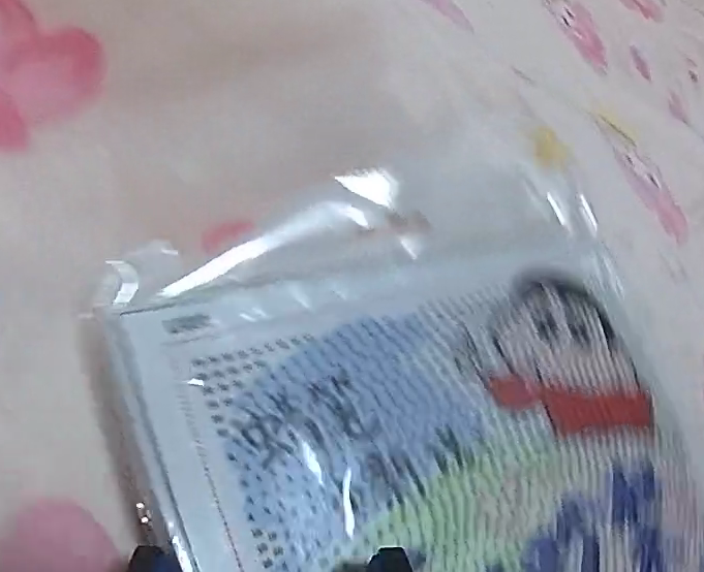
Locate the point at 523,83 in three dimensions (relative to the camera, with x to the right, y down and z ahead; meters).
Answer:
(0.069, -0.082, 0.239)

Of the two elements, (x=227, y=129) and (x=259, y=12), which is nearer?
(x=227, y=129)

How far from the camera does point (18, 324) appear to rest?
0.101 metres

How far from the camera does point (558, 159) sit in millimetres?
239

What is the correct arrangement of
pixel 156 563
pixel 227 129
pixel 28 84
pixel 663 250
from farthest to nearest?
pixel 663 250 > pixel 227 129 > pixel 28 84 > pixel 156 563

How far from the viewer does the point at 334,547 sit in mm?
111

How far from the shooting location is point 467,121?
213 millimetres

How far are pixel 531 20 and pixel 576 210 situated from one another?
0.489 feet

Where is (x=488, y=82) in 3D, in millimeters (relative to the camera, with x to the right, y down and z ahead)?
(52, -77, 226)

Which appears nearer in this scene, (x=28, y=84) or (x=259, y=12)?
(x=28, y=84)

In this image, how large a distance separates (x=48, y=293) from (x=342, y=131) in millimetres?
100

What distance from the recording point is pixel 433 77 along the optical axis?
0.688ft

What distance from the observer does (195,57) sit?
165 mm

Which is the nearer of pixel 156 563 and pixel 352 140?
pixel 156 563

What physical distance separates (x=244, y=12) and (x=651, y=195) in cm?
21.0

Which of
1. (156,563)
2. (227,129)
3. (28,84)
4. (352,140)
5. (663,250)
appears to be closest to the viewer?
(156,563)

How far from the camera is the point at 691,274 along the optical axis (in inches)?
12.11

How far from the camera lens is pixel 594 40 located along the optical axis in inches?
15.54

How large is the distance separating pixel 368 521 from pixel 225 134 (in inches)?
3.98

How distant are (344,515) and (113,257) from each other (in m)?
0.070

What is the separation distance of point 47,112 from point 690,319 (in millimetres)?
293

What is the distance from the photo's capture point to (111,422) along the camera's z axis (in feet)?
0.344

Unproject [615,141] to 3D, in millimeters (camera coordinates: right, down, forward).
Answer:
(123, -71, 275)
